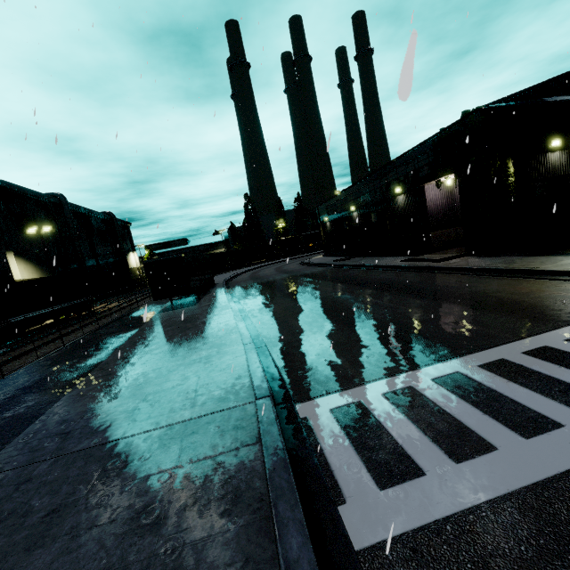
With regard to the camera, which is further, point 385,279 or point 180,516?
point 385,279

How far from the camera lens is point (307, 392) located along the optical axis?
6.01 m

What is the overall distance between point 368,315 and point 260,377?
18.1 feet

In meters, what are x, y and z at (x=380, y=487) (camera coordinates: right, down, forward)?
(1.17, 2.48, 3.48)

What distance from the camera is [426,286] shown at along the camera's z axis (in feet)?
43.6

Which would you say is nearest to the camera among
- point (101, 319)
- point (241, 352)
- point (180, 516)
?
point (180, 516)

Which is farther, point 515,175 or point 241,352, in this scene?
point 515,175

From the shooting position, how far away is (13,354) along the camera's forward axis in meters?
15.2

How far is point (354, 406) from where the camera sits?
5207 millimetres

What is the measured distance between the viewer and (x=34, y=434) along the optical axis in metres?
6.00

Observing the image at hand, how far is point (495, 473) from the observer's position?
3.37 meters

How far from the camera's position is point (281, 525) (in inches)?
116

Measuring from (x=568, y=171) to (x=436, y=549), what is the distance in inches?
872

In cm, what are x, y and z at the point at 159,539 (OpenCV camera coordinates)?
(-136, 276, 309)

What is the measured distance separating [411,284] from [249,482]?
42.3ft

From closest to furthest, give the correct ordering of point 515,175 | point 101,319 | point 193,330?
point 193,330, point 515,175, point 101,319

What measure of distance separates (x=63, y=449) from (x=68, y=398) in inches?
116

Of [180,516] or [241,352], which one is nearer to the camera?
[180,516]

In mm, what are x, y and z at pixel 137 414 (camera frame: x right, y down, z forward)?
(-3079, 2707, 5953)

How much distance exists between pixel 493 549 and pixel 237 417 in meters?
3.75

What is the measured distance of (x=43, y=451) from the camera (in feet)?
17.2

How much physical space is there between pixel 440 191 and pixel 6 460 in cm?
2451

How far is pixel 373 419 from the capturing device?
4762 mm
